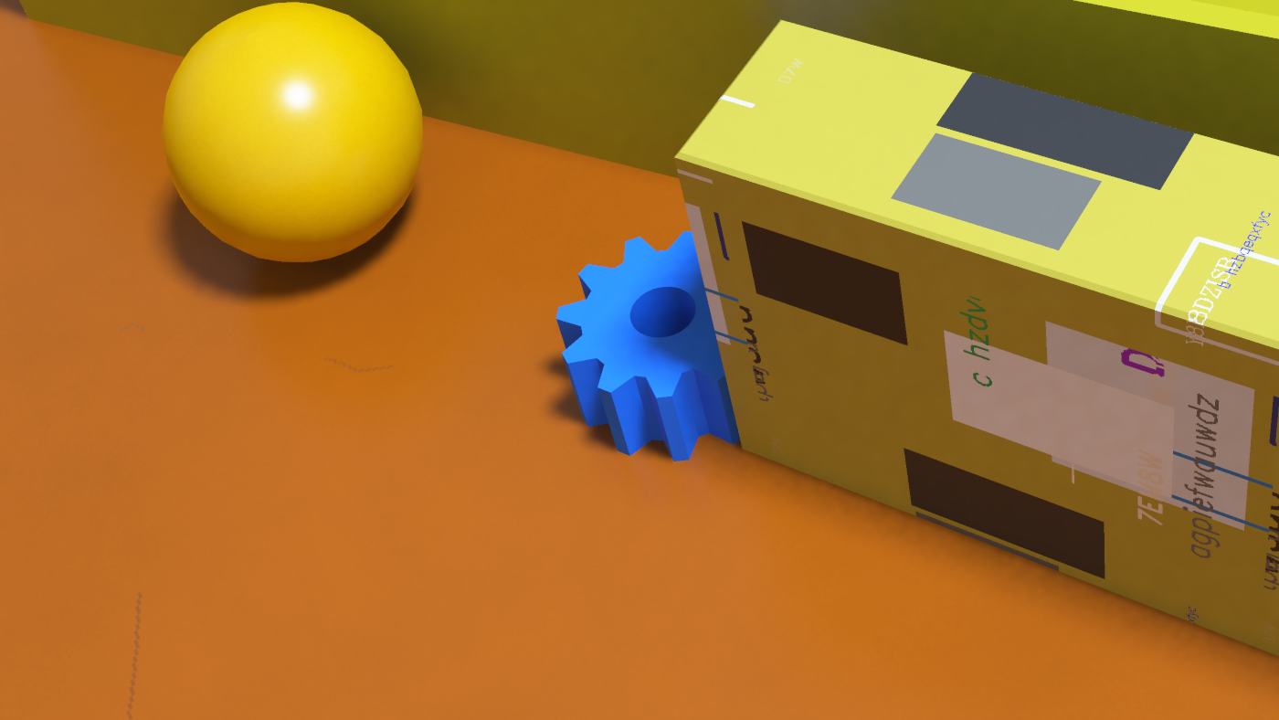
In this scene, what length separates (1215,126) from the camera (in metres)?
0.379

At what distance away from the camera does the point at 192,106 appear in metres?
0.436

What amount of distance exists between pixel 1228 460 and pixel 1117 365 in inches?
0.93

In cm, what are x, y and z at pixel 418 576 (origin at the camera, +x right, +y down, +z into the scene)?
(-4.4, 4.3, 41.1)

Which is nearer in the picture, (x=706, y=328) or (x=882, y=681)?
(x=882, y=681)

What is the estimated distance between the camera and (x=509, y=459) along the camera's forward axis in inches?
16.74

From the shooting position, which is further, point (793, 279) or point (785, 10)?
point (785, 10)

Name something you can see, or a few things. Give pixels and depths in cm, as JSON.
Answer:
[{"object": "gear", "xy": [648, 351], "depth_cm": 41.0}]

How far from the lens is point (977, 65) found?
0.396 metres

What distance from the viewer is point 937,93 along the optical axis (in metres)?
0.350

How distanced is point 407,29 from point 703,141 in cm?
14.1

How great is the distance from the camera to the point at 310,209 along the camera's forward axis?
43.7 centimetres

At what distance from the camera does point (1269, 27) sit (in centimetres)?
35.9

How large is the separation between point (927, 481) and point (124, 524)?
0.168 m

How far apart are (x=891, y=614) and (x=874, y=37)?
0.111m

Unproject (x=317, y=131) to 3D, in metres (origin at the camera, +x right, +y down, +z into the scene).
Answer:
(-0.067, -0.047, 0.431)

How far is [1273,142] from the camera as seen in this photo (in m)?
0.376

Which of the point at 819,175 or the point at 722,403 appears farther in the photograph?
the point at 722,403
